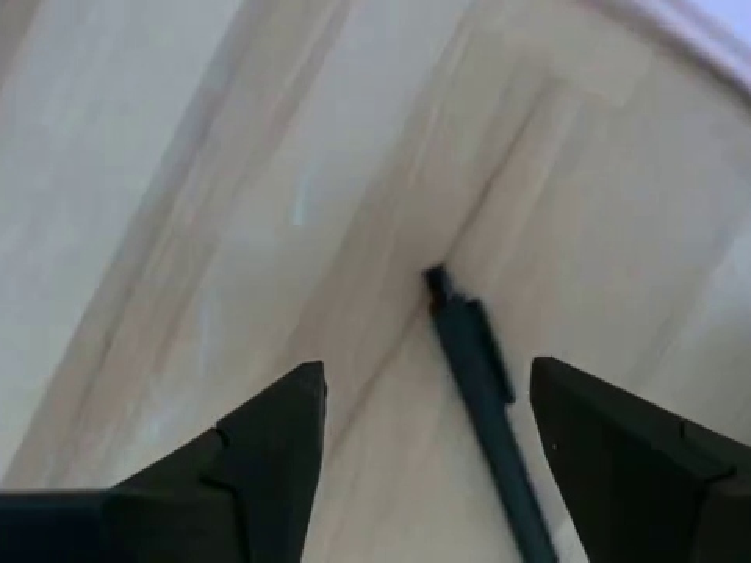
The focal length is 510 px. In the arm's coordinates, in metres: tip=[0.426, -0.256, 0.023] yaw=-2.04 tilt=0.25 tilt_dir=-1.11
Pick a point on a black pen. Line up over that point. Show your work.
Black pen: at (481, 398)
Where the gripper would land: (404, 347)
Error right in the picture ≈ 0.021 m
Error up in the picture ≈ -0.014 m
Picture right, in the arm's axes = (cos(yaw), sin(yaw)) = (cos(-2.04), sin(-2.04)) = (-0.452, -0.892)
Picture up, in the arm's axes = (-sin(yaw), cos(yaw)) = (0.892, -0.452)
Move = error right × picture right + error up × picture up = 0.021 × (-0.452, -0.892) + (-0.014) × (0.892, -0.452) = (-0.022, -0.012) m
Target = tip + move = (0.426, -0.256) + (-0.022, -0.012) = (0.404, -0.268) m
Distance to move = √((-0.022)² + (-0.012)²) = 0.025 m
Lined up to begin with (within 0.02 m)? 0.025 ≥ 0.02, so no
